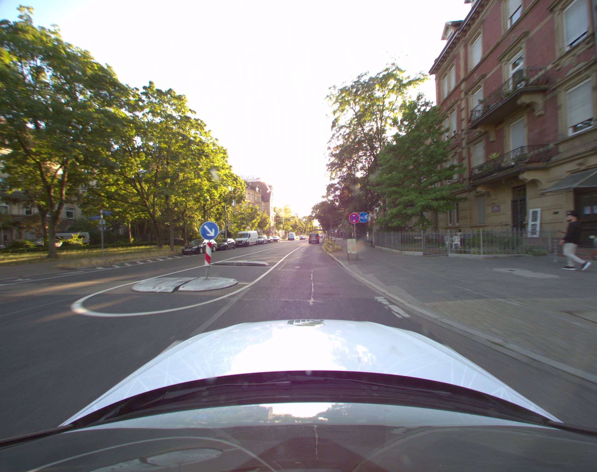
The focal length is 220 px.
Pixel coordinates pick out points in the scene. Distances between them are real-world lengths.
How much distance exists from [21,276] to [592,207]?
25403 mm

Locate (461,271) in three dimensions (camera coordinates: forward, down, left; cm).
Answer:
(800, 130, -568)

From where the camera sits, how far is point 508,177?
1224 centimetres

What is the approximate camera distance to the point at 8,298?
6.42m

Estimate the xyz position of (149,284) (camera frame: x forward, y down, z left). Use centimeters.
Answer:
(687, 153, 470)

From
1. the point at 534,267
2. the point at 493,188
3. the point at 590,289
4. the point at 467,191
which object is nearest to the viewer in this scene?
the point at 590,289

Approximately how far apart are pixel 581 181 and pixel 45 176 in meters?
29.3

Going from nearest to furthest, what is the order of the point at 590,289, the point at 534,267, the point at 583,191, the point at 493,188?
the point at 590,289 < the point at 534,267 < the point at 583,191 < the point at 493,188

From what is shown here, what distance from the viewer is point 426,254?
12.8 metres

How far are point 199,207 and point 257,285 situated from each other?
93.1 ft

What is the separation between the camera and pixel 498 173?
40.0 feet

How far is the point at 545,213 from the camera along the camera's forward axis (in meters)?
10.7

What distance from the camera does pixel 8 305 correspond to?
559 cm

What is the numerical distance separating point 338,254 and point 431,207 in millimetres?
7134

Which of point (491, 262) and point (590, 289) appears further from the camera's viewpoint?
point (491, 262)

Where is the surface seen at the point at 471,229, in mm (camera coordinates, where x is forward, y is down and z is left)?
(16127, -390, -12158)

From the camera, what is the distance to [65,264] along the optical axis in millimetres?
14789

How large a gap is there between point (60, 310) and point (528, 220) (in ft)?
60.1

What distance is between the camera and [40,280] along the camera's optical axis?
9.78 metres

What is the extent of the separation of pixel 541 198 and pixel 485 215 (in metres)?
4.18

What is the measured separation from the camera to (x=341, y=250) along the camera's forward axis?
803 inches

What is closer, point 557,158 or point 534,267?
point 534,267

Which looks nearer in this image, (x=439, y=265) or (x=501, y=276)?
(x=501, y=276)
